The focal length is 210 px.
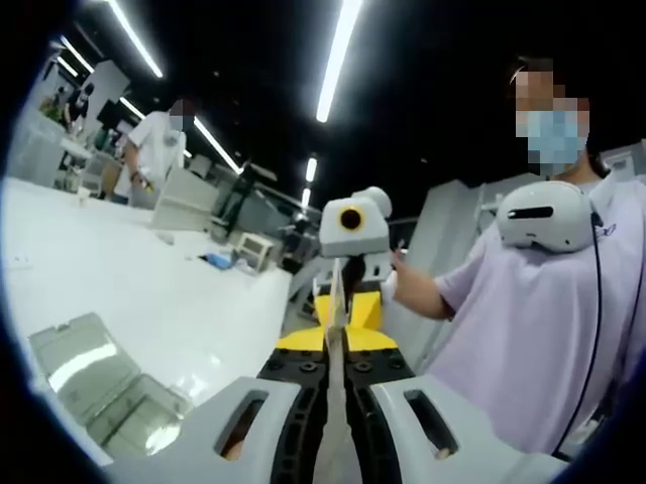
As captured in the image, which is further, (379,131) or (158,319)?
(379,131)

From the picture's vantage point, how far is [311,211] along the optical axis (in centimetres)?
559.6

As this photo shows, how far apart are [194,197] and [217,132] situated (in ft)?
13.685

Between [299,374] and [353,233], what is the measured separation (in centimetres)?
17.7

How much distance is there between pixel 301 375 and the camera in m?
0.067

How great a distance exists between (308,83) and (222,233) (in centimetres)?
222.6

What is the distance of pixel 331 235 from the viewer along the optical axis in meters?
0.239

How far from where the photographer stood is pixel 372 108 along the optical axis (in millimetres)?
2373

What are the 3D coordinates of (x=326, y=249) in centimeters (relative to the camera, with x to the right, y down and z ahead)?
(-0.5, 1.6, 24.5)

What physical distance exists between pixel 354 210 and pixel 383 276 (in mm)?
78

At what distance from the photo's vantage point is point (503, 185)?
1.994 metres

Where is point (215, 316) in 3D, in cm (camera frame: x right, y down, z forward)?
(-33.4, 23.5, 52.6)

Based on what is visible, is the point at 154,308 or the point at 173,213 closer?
the point at 154,308

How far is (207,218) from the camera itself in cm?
152.6

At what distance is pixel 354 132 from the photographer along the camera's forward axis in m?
2.992

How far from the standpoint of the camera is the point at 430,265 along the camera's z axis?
235.0cm

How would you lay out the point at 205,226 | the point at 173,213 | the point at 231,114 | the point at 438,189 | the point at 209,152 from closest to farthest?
the point at 173,213 → the point at 205,226 → the point at 438,189 → the point at 231,114 → the point at 209,152

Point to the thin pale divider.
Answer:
(333, 303)
